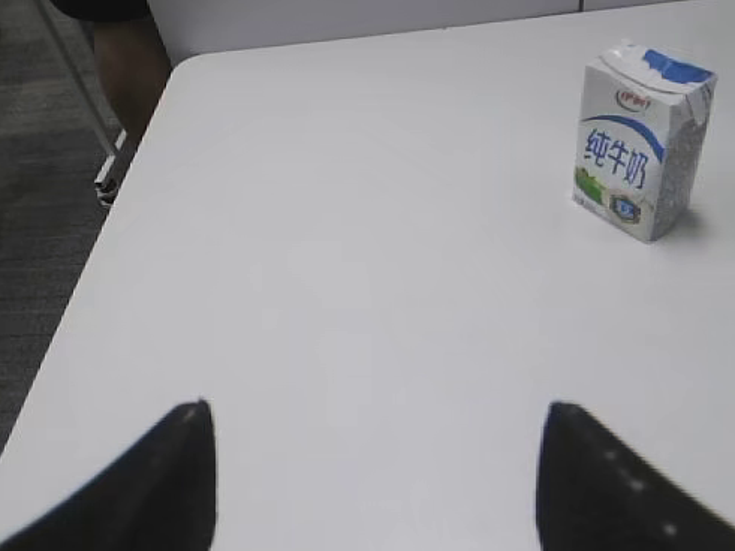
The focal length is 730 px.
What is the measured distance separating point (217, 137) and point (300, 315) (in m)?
0.213

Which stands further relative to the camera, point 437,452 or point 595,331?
point 595,331

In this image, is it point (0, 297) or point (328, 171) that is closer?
point (328, 171)

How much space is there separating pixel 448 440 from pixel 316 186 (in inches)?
9.10

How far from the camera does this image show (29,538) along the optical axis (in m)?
0.080

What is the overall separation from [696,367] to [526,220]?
0.471 ft

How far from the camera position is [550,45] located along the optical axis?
63.3 cm

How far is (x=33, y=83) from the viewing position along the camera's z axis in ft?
6.263

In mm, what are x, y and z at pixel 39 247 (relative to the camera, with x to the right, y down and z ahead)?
(-656, -56, 1473)

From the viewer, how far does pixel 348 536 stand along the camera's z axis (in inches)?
14.18

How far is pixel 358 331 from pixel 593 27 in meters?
0.377

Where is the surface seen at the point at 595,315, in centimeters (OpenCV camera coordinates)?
(13.3, 2.3, 43.4)

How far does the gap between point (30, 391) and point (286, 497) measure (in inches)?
7.03

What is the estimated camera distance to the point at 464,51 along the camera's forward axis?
643 mm

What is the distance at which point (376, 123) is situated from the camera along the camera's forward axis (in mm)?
587

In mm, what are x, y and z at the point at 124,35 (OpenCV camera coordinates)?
(-367, -364, 1110)

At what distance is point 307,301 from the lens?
0.466m

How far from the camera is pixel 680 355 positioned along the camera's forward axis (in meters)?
0.408

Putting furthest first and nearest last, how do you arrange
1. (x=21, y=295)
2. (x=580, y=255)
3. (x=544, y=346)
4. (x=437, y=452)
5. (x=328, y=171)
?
1. (x=21, y=295)
2. (x=328, y=171)
3. (x=580, y=255)
4. (x=544, y=346)
5. (x=437, y=452)

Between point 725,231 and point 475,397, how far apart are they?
199 mm

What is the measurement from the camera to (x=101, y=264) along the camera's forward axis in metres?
0.513

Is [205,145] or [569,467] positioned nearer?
[569,467]

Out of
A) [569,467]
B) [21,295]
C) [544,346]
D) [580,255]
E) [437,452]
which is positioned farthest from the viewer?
[21,295]
